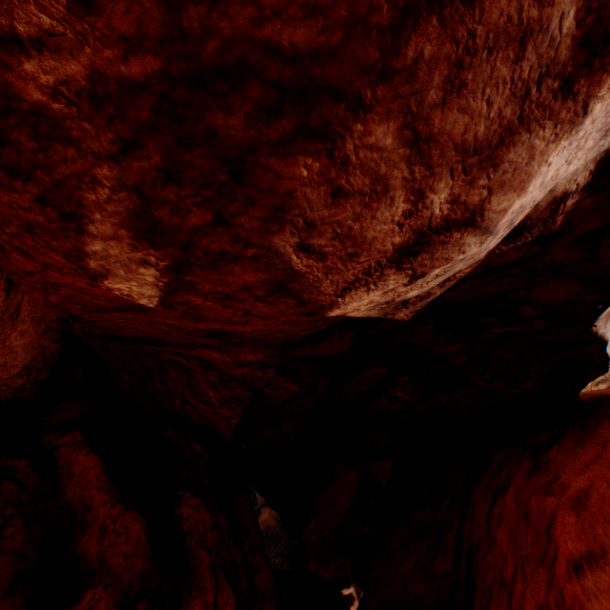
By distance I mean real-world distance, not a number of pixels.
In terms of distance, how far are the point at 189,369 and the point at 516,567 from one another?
4.85 m

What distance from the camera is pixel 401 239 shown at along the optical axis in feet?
8.26

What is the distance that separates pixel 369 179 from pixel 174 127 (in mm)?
1249

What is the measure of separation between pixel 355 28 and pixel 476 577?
20.4 feet

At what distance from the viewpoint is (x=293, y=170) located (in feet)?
6.44

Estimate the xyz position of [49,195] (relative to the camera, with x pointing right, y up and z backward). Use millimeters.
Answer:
(-1688, 720, -2012)

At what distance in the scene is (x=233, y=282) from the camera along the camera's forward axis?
2.69 meters

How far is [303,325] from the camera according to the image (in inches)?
134

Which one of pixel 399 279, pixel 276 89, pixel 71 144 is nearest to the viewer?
pixel 276 89

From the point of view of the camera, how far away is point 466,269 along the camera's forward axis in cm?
357

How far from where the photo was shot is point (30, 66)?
5.02 feet

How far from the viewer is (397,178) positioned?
6.81 ft

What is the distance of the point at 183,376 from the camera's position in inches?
194

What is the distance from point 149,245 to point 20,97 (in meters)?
1.01

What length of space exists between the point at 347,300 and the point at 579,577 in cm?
334

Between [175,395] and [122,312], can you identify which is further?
[175,395]

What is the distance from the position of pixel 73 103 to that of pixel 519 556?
5855mm

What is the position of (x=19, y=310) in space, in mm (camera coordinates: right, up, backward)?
(-5638, -104, -6023)

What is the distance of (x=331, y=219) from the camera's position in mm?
2223

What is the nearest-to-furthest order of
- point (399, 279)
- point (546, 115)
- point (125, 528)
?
point (546, 115)
point (399, 279)
point (125, 528)

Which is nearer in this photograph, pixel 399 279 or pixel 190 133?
pixel 190 133

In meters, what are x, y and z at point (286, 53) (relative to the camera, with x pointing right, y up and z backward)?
(-0.10, 1.30, -1.58)

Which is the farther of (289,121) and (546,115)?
(546,115)
